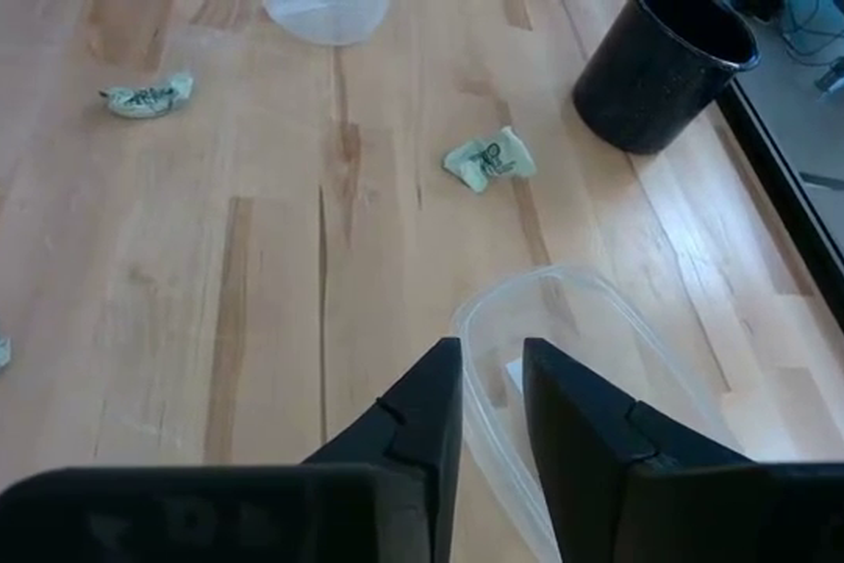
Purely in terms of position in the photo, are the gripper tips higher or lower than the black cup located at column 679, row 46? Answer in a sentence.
In the photo, the gripper tips appear lower than the black cup located at column 679, row 46.

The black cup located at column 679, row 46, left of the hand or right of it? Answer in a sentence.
The black cup located at column 679, row 46 lies to the gripper's right.

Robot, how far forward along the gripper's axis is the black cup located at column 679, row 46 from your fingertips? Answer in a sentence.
Along where the gripper points, the separation between its tips and the black cup located at column 679, row 46 is 24.6 cm.

